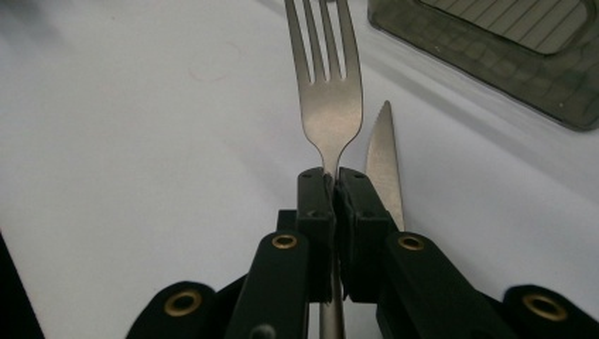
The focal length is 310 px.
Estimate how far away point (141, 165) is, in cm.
18.9
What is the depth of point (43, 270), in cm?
16.8
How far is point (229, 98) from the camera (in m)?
0.20
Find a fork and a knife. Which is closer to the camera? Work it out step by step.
Fork: pixel (325, 91), depth ≈ 11.9 cm
Knife: pixel (384, 165), depth ≈ 16.2 cm
Depths: 11.9 < 16.2
Closer to the camera: fork
